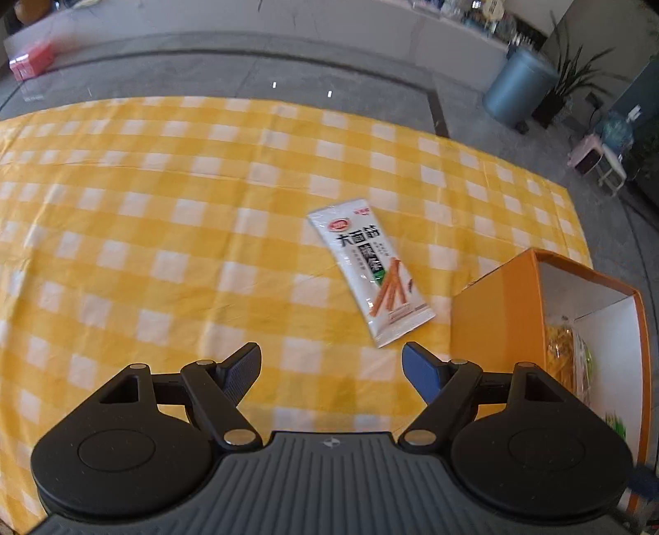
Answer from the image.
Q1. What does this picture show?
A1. A black two-fingered gripper is held over a table with a yellow and white checked cloth, where a snack packet lies near an open orange box.

Q2. How far is the surface at (236,170) from me, looking through this camera (metres)? Use a full sentence.
A2. In this image, the depth of the surface at (236,170) is roughly 0.287 meters.

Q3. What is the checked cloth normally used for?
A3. It is normally used to cover and protect a table.

Q4. What's the distance from my viewpoint to the blue-grey bin near (517,92) (metres)? Use a full sentence.
A4. The blue-grey bin near (517,92) sits 1.019 meters from the camera.

Q5. How far into the scene is the surface at (359,109), counting from the camera (metres)? Use a full sentence.
A5. The distance between the lens and the surface at (359,109) is 0.969 meters.

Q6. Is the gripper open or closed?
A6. The gripper is open.

Q7. I wonder if the white spicy-strip packet near (370,272) is further away from the camera than the surface at (540,85). (Y/N)
A7. N

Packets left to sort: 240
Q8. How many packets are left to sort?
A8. There are 240 packets left to sort.

